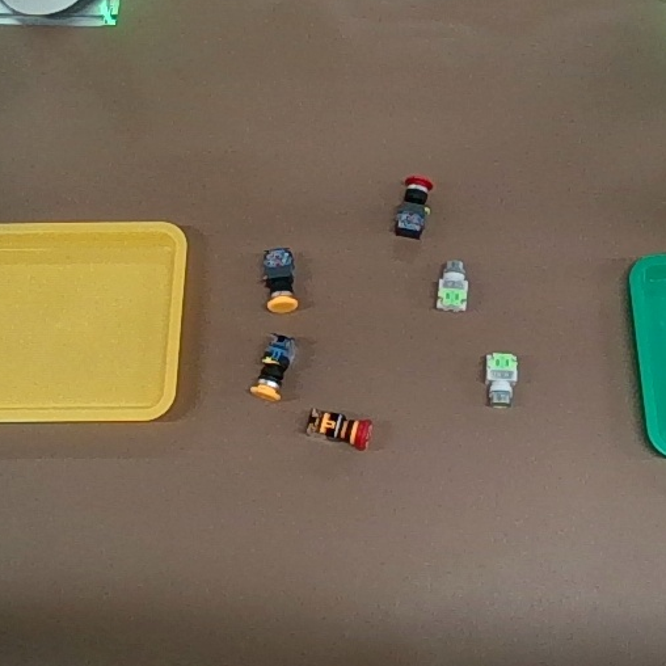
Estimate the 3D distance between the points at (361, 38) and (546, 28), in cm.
27.2
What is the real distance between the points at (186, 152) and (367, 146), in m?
0.25
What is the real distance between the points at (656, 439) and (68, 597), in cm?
71.9
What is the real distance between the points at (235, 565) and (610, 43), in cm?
88.4
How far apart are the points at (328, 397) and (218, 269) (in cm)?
23.0
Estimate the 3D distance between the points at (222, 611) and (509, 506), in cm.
36.0
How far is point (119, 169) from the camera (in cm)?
117.9
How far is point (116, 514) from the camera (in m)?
1.03
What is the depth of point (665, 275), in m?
1.12
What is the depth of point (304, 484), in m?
1.04
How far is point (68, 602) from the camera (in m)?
1.00
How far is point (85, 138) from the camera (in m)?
1.19
